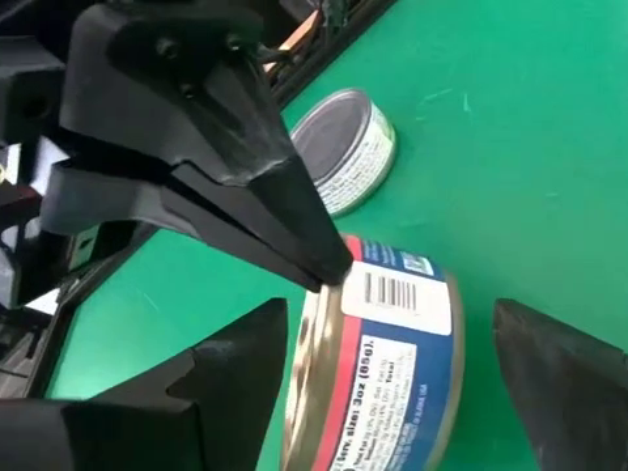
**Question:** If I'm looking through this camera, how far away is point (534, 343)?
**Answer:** It's 7.9cm away.

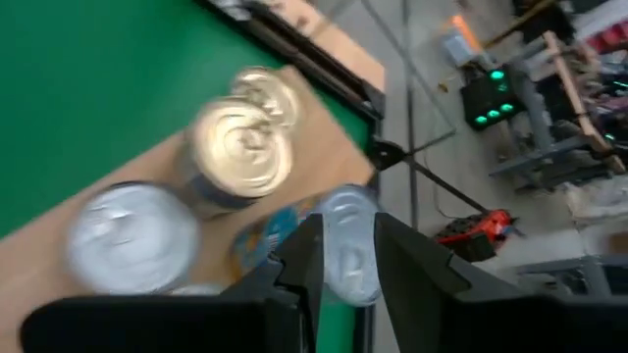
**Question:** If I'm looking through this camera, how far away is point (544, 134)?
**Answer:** It's 304.4cm away.

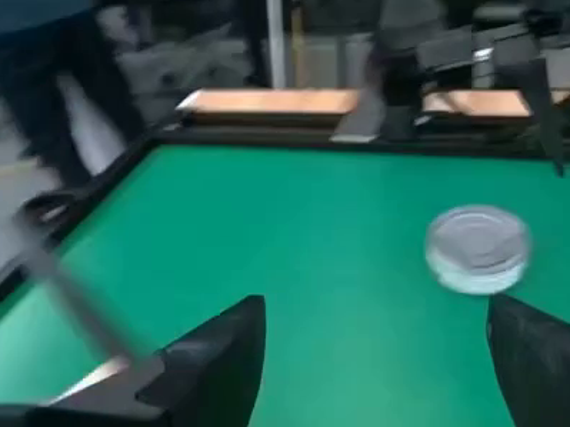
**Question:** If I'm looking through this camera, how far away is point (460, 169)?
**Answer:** It's 51.7cm away.

